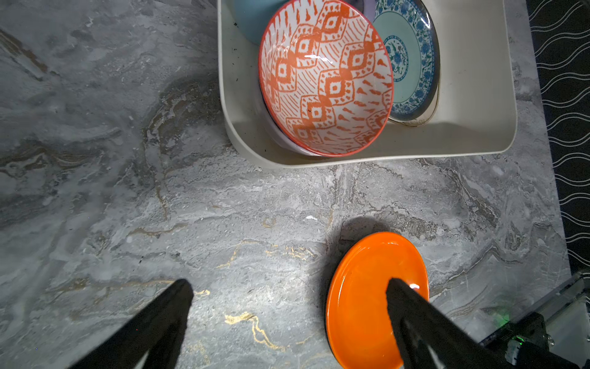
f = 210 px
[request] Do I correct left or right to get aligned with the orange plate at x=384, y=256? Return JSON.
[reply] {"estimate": "right"}
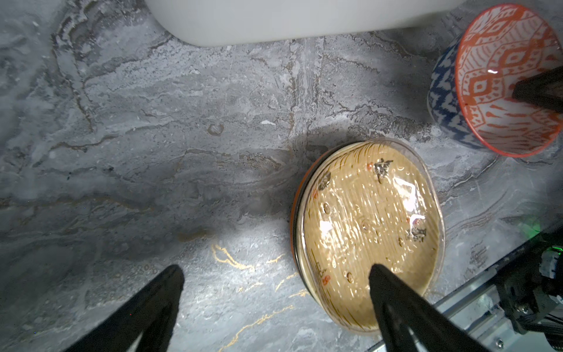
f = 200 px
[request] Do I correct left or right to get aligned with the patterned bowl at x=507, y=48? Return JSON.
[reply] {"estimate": "right"}
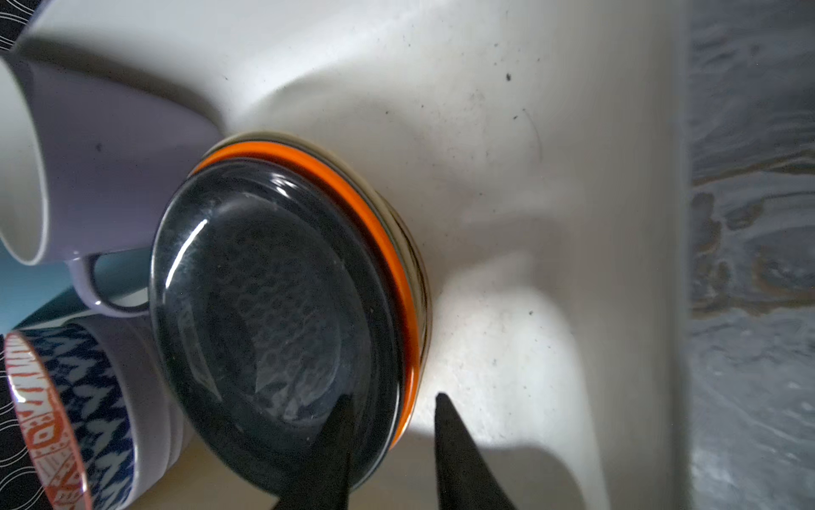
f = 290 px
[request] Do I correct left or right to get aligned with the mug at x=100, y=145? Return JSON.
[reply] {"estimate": "left"}
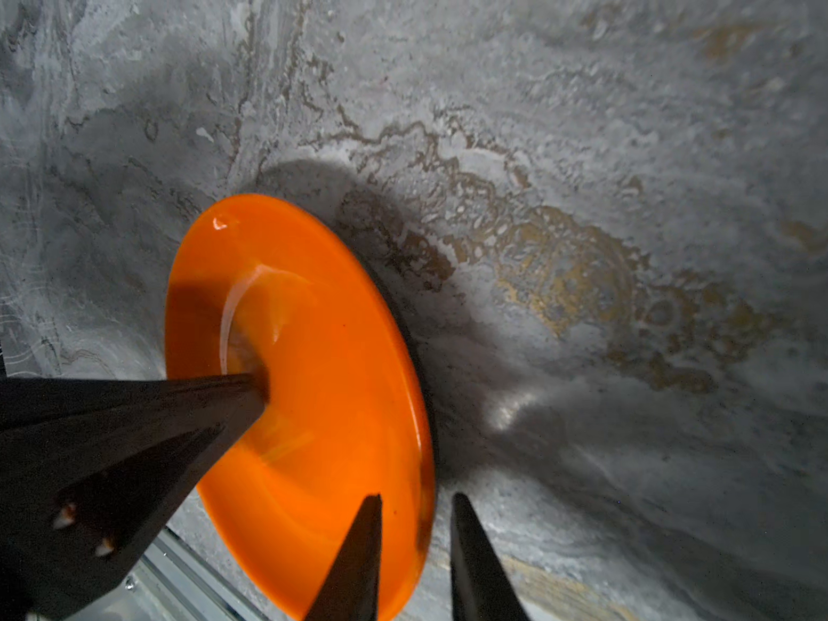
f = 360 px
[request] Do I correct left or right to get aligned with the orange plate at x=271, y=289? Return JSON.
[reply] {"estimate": "left"}
